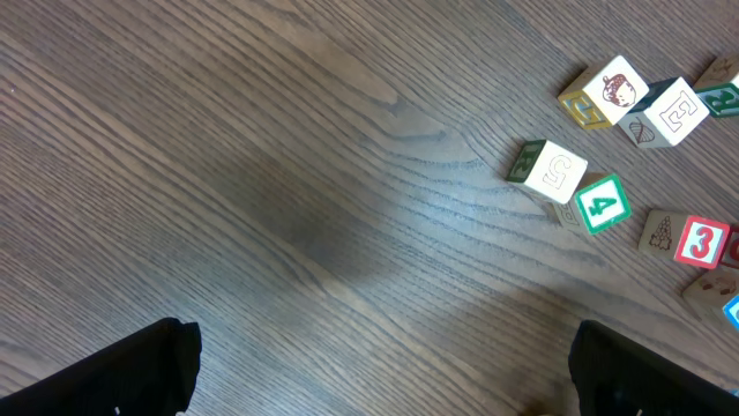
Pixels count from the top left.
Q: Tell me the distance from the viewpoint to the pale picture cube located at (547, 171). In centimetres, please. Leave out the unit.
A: 22.5
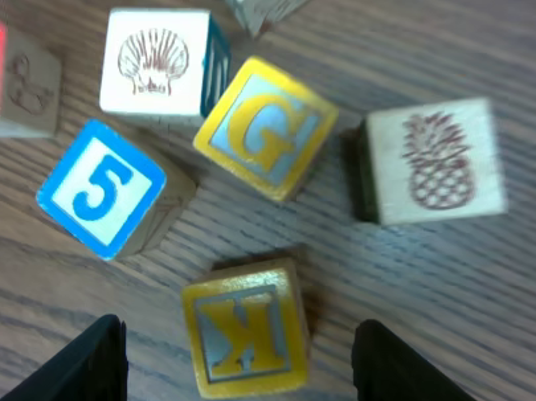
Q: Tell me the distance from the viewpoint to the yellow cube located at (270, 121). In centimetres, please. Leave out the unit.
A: 11.4
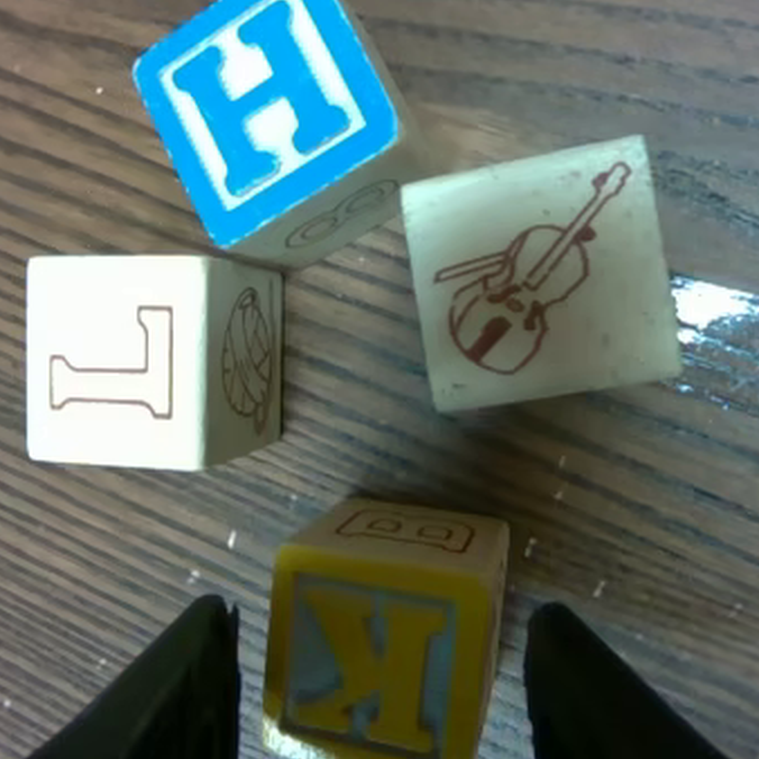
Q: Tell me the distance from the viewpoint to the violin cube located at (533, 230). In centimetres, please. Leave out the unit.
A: 8.9
